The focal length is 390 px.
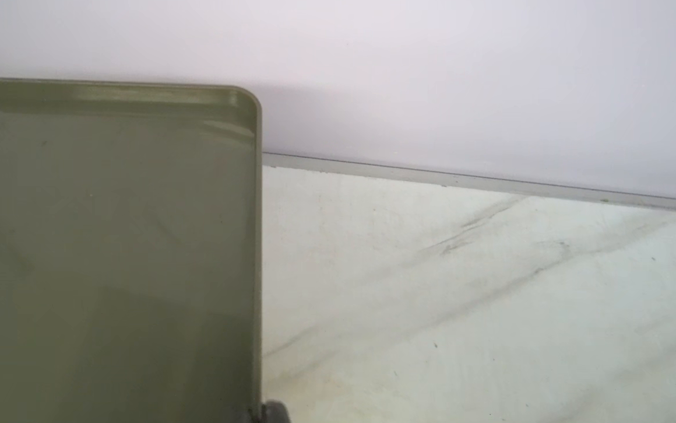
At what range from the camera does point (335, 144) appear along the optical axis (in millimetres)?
431

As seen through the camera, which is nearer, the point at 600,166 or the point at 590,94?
the point at 590,94

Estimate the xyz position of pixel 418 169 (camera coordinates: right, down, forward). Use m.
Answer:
(0.081, -0.043, 0.456)

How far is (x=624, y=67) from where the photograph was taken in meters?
0.364

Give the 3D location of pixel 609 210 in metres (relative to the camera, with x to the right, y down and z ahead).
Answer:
(0.250, -0.001, 0.440)

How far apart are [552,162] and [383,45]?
21.3cm

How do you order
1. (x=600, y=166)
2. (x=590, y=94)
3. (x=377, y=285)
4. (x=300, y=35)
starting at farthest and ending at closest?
(x=600, y=166), (x=590, y=94), (x=377, y=285), (x=300, y=35)

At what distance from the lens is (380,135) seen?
420 millimetres

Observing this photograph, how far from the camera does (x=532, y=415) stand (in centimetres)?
32.5

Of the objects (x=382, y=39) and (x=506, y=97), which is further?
(x=506, y=97)

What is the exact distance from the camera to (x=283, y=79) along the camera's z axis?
0.367 m

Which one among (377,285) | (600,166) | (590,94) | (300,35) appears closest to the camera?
(300,35)

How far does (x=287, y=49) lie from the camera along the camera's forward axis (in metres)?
0.344

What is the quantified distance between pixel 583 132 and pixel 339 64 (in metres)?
0.232

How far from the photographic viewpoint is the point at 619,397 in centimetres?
34.4

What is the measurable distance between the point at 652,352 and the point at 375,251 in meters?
0.216

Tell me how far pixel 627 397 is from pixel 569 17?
10.37 inches

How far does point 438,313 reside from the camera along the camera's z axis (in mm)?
354

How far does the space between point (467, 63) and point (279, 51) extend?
0.519 feet

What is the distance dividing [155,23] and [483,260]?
355 mm

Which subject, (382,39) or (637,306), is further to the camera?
(637,306)

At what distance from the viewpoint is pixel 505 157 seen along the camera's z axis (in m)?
0.438

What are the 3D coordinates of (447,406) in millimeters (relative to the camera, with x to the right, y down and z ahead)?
(76, 133, 316)
